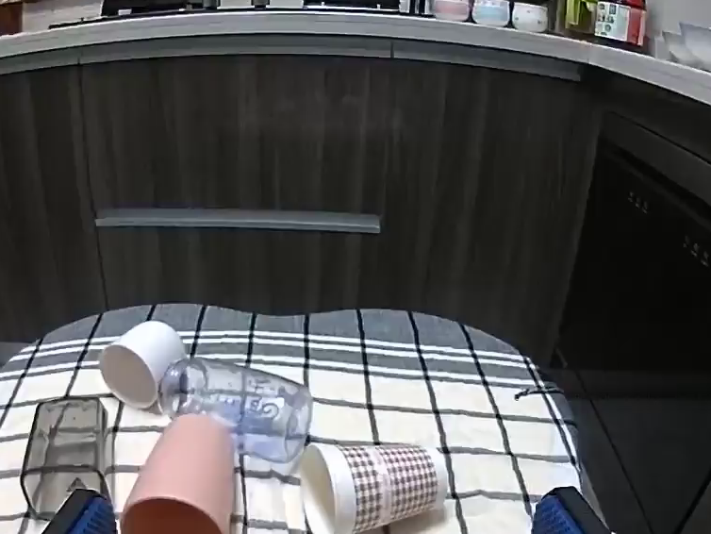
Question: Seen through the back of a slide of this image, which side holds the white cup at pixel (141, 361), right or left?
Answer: right

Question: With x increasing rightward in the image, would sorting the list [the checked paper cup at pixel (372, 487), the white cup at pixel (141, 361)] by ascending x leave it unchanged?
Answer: no

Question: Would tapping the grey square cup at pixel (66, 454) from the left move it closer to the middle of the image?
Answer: yes

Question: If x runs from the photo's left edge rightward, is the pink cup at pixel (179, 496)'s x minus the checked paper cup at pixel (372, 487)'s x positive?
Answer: no

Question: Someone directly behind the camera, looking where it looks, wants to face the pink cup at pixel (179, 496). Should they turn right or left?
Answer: left

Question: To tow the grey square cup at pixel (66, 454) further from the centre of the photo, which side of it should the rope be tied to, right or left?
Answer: left

